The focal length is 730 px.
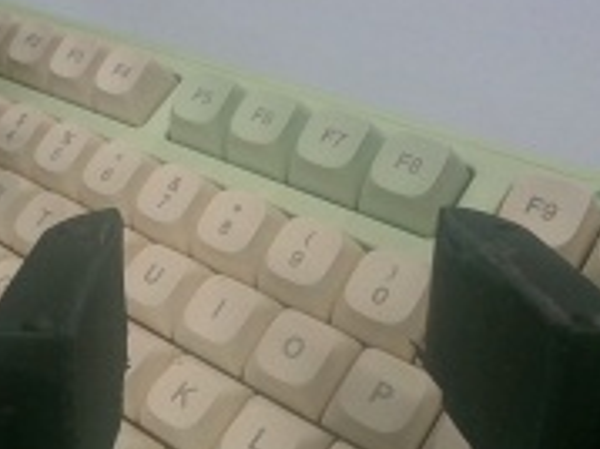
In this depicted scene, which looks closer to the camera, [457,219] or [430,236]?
[457,219]

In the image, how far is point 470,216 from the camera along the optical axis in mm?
103

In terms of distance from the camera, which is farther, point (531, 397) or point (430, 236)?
point (430, 236)

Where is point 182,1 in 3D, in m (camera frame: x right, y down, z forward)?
(-0.045, -0.084, 0.279)

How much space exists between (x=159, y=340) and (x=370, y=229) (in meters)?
0.051

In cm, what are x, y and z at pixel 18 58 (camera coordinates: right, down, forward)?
(-8.3, -4.9, 21.1)

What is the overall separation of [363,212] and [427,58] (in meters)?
0.091

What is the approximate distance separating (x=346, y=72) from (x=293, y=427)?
0.136 meters

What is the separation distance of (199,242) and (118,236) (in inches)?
2.41

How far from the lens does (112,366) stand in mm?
92

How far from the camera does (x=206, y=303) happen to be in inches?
5.97

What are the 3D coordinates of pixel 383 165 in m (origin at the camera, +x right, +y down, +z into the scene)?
(0.017, -0.012, 0.158)

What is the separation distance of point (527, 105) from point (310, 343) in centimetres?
11.2

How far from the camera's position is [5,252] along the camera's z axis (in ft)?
0.575

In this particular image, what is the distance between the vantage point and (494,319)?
0.089 meters

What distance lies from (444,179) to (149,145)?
3.07 inches

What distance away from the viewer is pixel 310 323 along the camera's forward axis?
14.4 centimetres

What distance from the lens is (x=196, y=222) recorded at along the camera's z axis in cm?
16.5

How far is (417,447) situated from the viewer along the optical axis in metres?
0.129

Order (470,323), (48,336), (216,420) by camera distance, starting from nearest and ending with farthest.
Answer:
(48,336) < (470,323) < (216,420)

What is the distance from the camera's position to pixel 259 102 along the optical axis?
176mm

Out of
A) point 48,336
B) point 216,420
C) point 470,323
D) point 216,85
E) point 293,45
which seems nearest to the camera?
point 48,336

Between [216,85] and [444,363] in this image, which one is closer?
[444,363]
